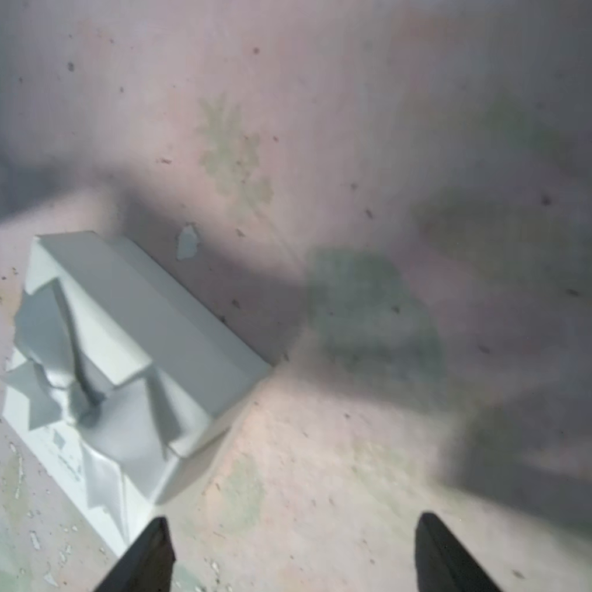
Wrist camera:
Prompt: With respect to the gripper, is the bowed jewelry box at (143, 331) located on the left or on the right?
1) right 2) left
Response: 2) left

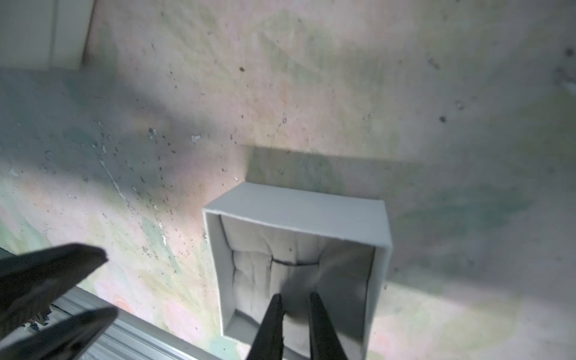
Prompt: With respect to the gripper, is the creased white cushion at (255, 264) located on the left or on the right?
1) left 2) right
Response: 1) left

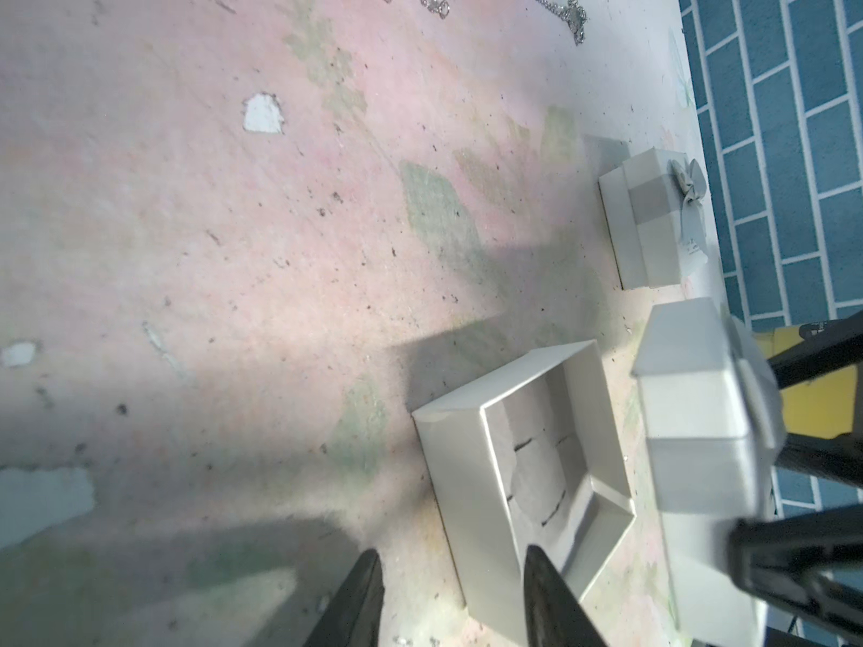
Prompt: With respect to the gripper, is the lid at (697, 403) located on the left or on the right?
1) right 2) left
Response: 1) right

